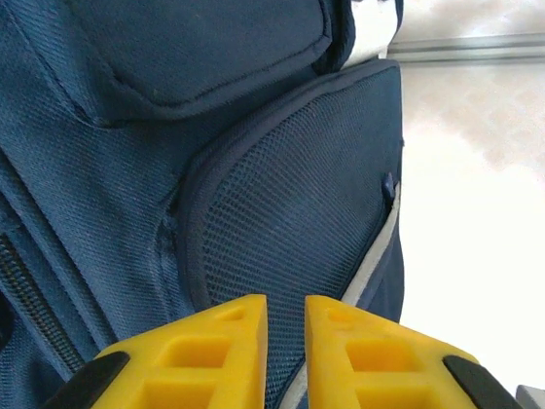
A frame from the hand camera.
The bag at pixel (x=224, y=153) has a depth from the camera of 4.7 inches.
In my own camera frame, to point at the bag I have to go up.
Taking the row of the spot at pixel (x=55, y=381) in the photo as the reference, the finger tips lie above it.
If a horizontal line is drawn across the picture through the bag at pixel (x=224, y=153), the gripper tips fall below it.
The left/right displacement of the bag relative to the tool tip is 0.8 inches to the left.
